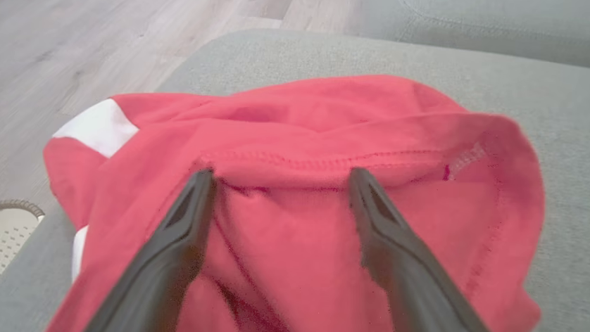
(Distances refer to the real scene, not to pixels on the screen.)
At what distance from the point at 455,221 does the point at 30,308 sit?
217mm

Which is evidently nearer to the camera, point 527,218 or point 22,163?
point 527,218

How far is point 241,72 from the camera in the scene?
1.048ft

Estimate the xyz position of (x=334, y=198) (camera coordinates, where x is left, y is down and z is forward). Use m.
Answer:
(-0.013, 0.010, 0.111)

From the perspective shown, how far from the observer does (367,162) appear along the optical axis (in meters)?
0.115

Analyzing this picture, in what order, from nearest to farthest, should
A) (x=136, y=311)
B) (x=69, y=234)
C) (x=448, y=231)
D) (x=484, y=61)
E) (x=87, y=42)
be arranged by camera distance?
(x=136, y=311), (x=448, y=231), (x=69, y=234), (x=484, y=61), (x=87, y=42)

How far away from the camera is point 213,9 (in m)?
1.199

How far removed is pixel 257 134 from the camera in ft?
0.397

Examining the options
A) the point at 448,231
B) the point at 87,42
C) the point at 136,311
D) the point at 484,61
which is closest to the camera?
the point at 136,311

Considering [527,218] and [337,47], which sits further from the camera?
[337,47]

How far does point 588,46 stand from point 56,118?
3.420 feet

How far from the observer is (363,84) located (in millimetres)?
157

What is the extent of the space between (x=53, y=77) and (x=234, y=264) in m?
1.073

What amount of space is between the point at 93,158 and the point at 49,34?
119.6 centimetres

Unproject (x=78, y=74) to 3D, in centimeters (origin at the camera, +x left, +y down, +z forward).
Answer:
(60.8, -25.8, 91.9)

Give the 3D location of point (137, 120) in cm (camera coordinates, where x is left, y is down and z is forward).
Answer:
(10.1, -2.9, 21.6)

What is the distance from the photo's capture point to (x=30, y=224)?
1.582ft

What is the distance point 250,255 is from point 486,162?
0.096 m

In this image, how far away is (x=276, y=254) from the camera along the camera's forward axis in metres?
0.099

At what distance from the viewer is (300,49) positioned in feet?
1.147

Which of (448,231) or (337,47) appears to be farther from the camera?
(337,47)

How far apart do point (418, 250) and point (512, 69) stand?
0.327 meters

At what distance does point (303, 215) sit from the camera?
0.107 metres
